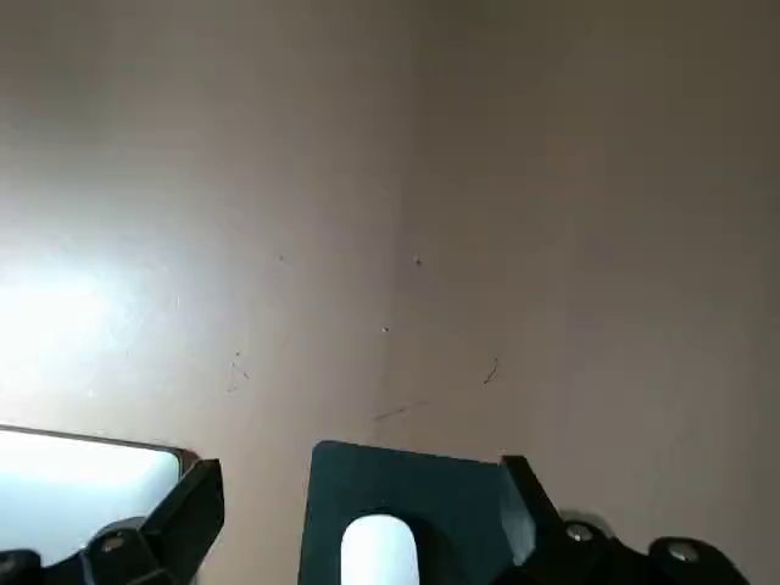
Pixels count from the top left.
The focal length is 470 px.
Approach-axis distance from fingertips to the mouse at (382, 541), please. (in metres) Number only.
0.168
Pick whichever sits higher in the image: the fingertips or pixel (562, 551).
the fingertips
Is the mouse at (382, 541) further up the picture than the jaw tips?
no
